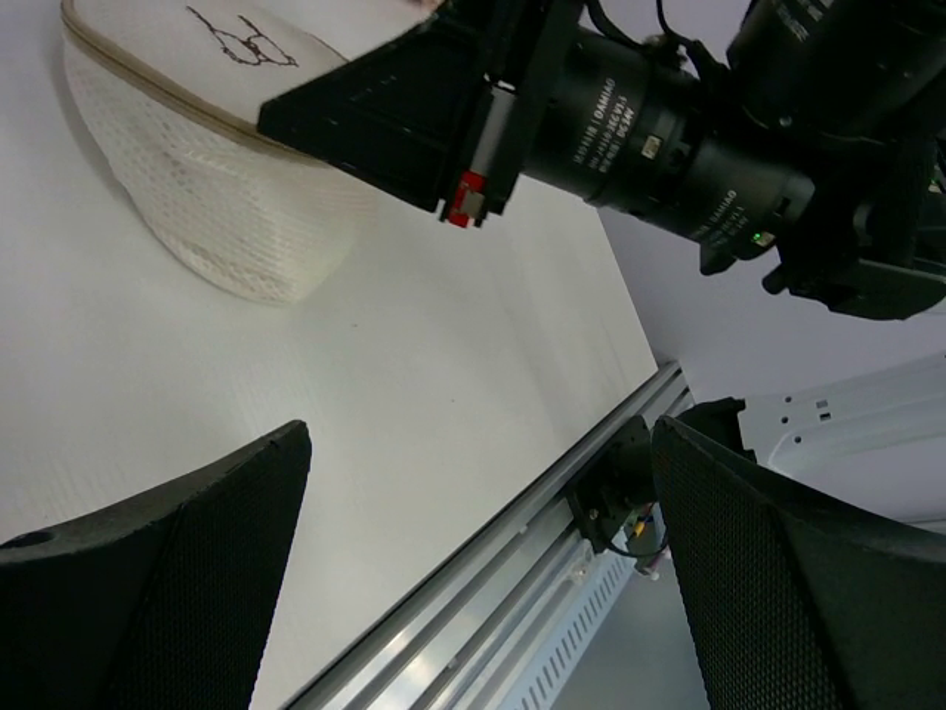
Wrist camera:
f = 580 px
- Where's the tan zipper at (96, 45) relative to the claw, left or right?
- left
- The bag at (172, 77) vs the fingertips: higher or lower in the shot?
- higher
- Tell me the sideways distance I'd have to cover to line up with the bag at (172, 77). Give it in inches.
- 5.0 in left
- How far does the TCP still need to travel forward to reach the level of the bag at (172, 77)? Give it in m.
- ~0.161 m
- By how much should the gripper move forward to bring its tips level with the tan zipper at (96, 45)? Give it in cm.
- ~17.0 cm
